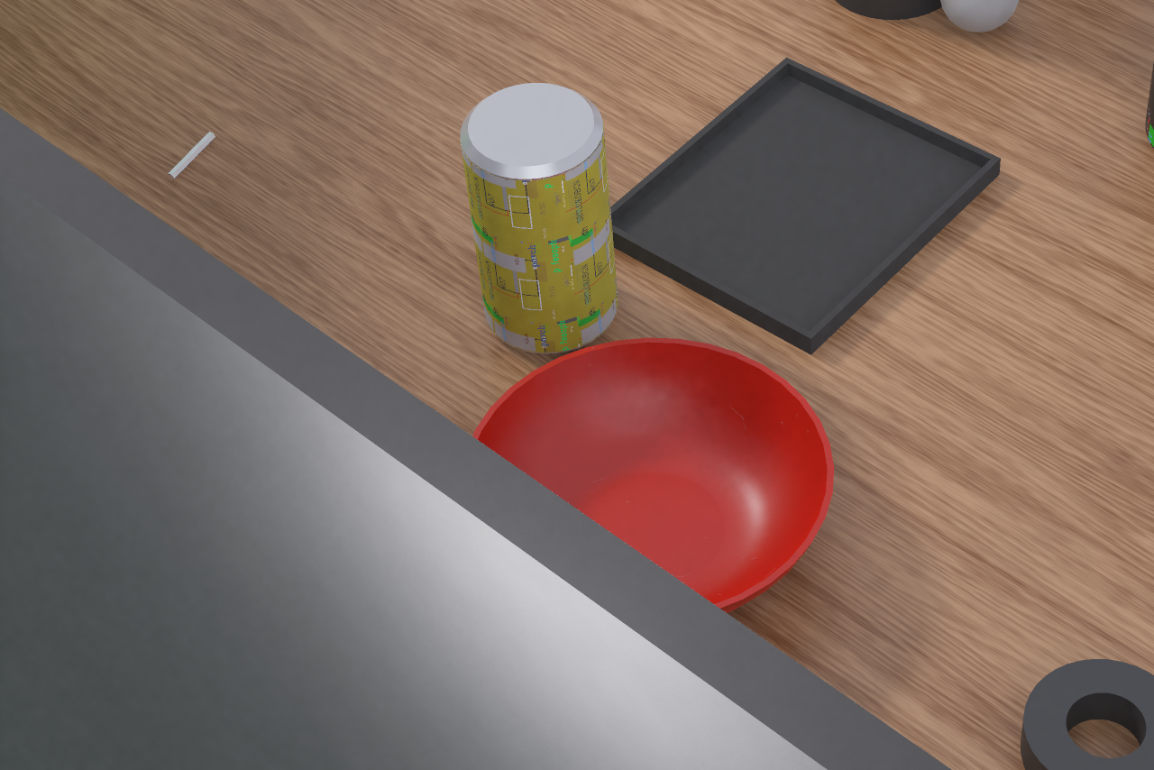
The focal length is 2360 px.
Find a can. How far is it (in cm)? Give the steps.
Pixel: (541, 216)
Opposite edges: (527, 83), (550, 352)
Size in pixels = sqrt((550 - 527)**2 + (352 - 83)**2) = 270 px
Real size ~ 13.2 cm
Depth = focal length * real size / size in pixels = 2360 * 13.2 / 270 = 115.4 cm
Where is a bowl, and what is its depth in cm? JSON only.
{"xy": [675, 457], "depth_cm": 109.2}
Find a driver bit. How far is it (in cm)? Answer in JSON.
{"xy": [191, 156], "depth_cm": 126.2}
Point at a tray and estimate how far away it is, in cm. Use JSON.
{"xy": [799, 203], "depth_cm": 120.5}
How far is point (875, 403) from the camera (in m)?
1.112
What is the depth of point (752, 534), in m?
1.057
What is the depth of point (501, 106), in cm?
109.0
